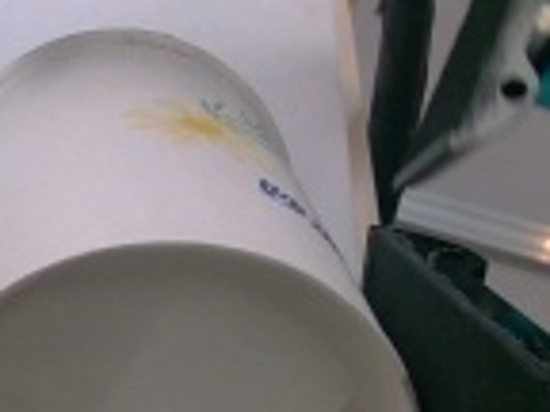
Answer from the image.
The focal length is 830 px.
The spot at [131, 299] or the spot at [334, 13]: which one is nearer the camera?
spot at [131, 299]

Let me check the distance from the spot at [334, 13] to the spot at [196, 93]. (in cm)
29.6

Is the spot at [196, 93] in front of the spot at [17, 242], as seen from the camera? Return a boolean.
false

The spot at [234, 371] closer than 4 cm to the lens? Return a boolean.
false

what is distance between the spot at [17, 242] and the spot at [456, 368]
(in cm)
4.3

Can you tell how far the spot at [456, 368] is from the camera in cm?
8.3

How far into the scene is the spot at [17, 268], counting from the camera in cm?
7.2

